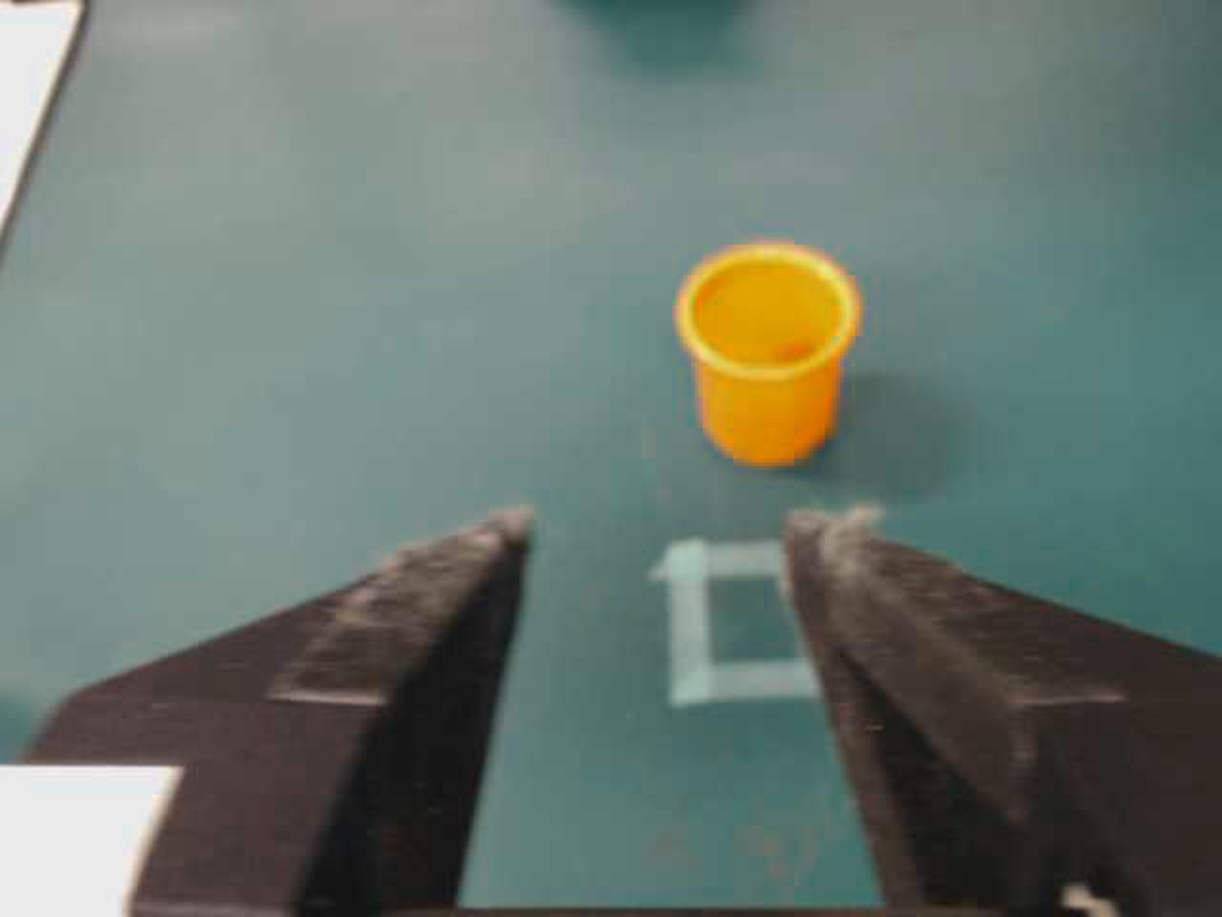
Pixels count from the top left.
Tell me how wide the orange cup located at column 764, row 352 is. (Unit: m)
0.056 meters
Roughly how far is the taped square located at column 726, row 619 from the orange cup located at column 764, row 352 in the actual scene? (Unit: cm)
10.2 centimeters
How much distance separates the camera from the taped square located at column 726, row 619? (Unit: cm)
40.8 centimeters
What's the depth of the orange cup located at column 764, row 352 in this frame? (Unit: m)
0.447 meters
